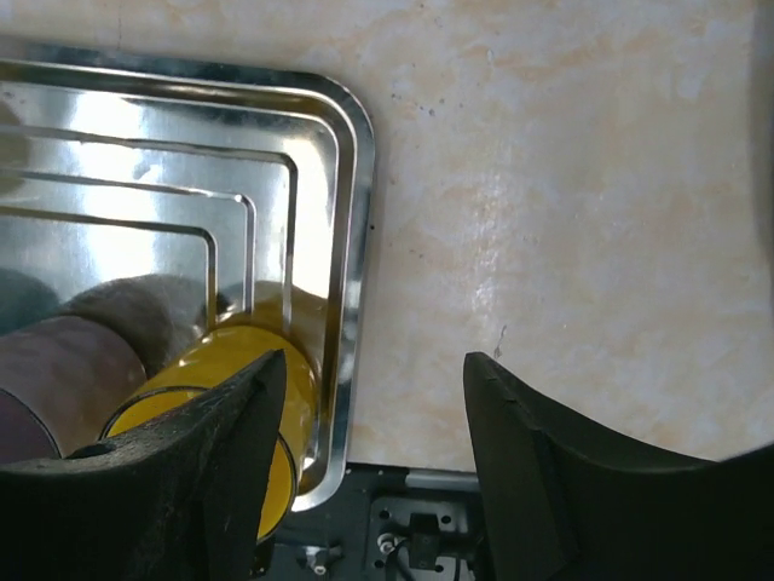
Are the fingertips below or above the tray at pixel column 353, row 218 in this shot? below
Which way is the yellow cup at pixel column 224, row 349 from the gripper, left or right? left
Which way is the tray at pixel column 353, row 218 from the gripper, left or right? left
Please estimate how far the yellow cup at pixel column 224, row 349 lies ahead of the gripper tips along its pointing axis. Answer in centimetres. roughly 5.3 centimetres
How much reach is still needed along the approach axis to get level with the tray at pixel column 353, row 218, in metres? roughly 0.111 metres
